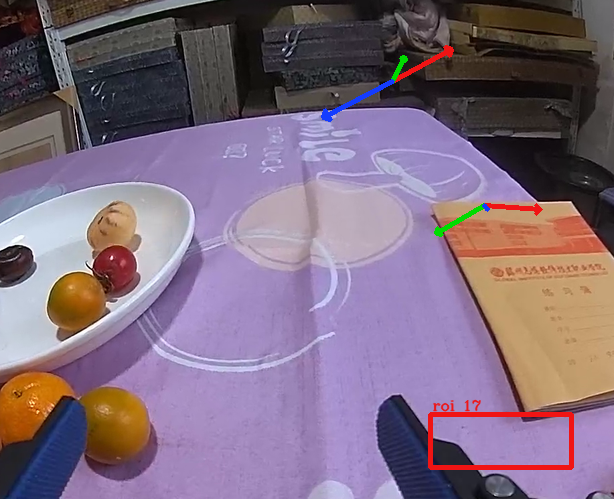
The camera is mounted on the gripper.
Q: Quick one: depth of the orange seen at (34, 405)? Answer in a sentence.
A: It's 0.150m away.
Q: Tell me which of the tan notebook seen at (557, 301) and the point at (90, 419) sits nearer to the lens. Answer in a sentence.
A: The point at (90, 419) is closest.
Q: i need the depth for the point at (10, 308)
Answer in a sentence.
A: It's 0.262m away.
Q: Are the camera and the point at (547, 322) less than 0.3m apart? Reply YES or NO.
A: YES
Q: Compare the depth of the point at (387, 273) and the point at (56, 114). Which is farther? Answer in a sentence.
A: The point at (56, 114) is the farther one.
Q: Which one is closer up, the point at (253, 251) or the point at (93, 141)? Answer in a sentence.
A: The closer one is the point at (253, 251).
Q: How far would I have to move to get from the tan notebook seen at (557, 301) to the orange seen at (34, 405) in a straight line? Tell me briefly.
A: ~0.316m
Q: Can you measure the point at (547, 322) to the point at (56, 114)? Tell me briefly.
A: Roughly 1.459m in a straight line.
